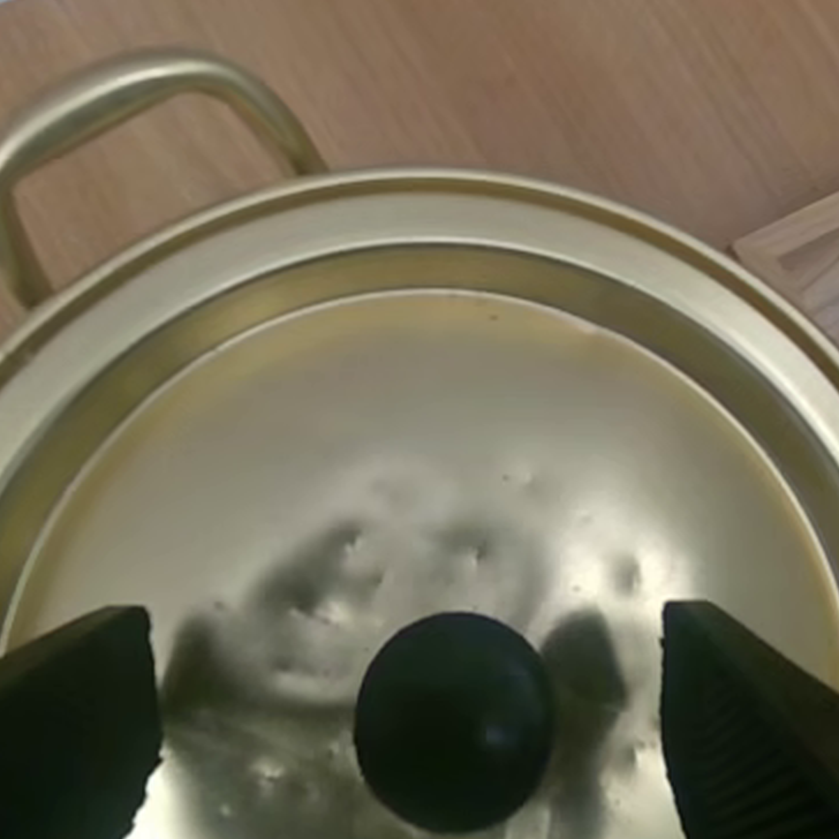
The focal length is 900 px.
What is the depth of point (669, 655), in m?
0.115
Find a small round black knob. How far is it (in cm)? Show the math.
Location: (455, 720)
Edges: (454, 614), (454, 833)
Apparent size = 833 - 614 = 219 px
True size ~ 2.6 cm
Depth = focal length * true size / apparent size = 900 * 2.6 / 219 = 10.7 cm
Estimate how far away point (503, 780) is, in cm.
10.6
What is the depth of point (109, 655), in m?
0.103
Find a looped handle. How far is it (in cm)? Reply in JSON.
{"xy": [111, 95], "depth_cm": 13.0}
